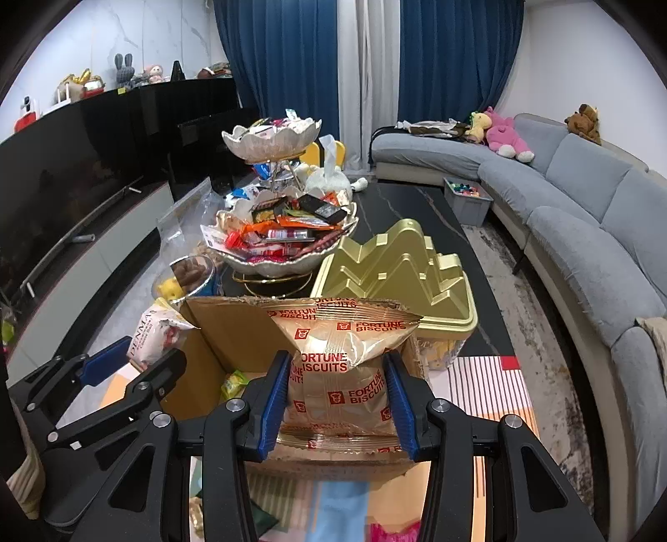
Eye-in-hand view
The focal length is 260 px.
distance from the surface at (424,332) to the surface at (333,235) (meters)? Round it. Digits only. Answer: 0.22
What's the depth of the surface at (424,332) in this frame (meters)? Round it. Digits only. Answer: 0.28
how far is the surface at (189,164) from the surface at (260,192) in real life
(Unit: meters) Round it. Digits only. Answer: 1.43
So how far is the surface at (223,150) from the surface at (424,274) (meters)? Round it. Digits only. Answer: 1.85
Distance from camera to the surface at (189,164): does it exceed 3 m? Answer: no
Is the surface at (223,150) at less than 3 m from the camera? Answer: yes
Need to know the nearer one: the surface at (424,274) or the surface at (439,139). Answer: surface at (424,274)
